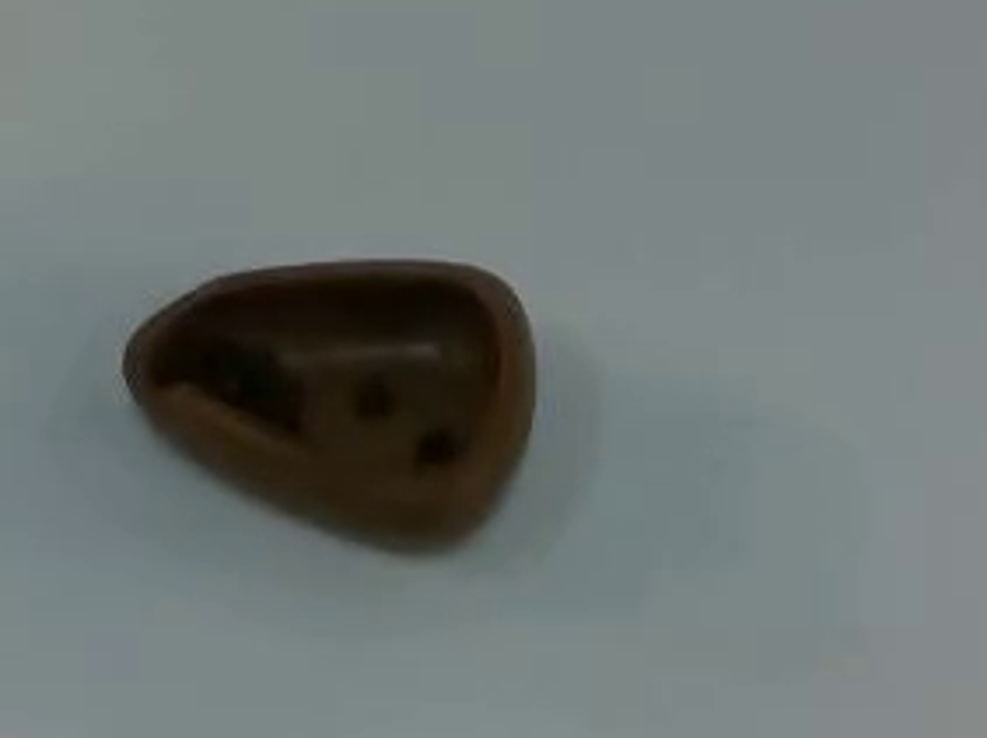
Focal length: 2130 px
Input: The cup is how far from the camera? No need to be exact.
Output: 487 millimeters
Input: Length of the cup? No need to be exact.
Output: 88 millimeters
